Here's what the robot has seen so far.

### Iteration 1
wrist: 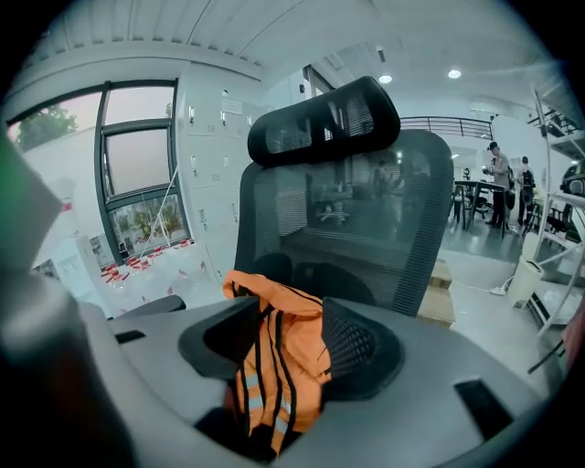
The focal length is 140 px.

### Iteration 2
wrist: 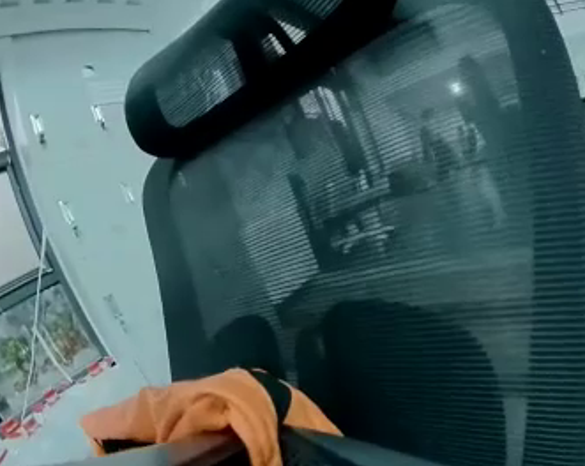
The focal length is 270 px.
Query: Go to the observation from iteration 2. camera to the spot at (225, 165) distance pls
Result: Around 0.305 m
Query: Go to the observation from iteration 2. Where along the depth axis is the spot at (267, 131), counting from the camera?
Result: Around 0.272 m
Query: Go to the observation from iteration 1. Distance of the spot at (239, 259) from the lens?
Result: Around 0.382 m
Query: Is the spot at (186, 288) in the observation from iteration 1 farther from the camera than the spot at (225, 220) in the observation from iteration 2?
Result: Yes
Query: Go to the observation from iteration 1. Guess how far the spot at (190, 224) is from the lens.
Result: Around 1.262 m
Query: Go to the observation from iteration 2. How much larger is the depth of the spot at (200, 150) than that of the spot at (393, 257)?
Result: Around 0.139 m
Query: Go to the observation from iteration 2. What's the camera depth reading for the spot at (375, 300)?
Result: Around 0.197 m
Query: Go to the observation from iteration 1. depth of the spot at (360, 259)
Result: Around 0.232 m
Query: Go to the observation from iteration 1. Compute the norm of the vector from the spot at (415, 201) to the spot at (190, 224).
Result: Around 1.657 m
